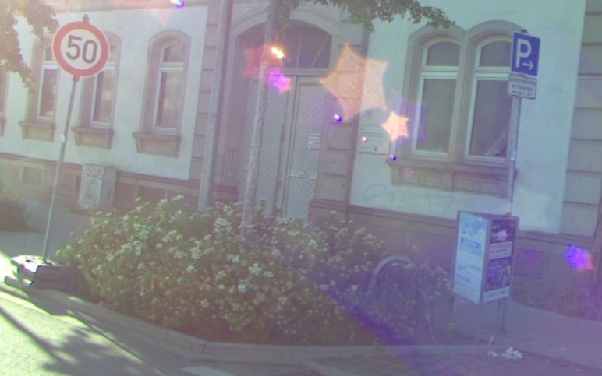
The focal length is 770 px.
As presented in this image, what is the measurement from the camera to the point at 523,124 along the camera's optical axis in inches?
418

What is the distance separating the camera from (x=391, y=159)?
12519mm

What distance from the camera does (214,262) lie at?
759cm

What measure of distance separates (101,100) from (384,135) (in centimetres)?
885

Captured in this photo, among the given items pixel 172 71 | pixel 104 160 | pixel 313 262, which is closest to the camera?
pixel 313 262

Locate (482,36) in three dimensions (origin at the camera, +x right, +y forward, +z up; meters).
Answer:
(2.75, 11.45, 2.22)

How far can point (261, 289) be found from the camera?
7211mm

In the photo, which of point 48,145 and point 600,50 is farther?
point 48,145

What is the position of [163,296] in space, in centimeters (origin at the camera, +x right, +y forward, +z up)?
(-125, 757, -99)

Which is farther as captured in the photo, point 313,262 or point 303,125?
point 303,125

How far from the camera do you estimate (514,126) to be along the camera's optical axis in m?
10.9

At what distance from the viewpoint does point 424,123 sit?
12.2 metres

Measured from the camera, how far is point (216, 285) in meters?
7.38

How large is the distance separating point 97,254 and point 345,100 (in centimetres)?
582

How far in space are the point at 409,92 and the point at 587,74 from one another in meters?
3.17

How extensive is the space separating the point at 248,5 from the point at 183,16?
195 cm

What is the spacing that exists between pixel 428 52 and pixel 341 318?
6401 mm

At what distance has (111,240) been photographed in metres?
8.54

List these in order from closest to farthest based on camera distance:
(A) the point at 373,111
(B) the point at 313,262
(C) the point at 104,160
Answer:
(B) the point at 313,262, (A) the point at 373,111, (C) the point at 104,160

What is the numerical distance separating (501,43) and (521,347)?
5.34m

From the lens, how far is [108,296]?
7.90m

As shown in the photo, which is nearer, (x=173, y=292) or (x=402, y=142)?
(x=173, y=292)

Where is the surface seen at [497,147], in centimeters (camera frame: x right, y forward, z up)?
(294, 1129, 60)
